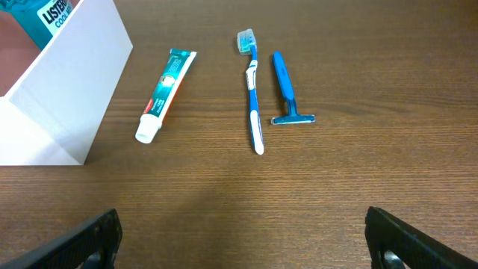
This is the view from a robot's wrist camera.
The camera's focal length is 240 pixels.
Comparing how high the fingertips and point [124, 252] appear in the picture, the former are higher.
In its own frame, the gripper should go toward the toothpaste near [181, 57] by 3in left and 1in up.
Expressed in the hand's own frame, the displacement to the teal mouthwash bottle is 7in left, 3in up and 6in forward.
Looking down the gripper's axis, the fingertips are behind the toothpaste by 10in.
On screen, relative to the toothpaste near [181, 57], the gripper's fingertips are lower.
